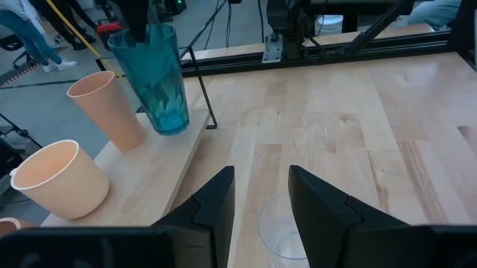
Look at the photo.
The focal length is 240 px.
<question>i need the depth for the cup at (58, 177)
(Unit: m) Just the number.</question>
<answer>0.293</answer>
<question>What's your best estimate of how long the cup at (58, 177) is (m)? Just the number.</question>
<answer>0.111</answer>
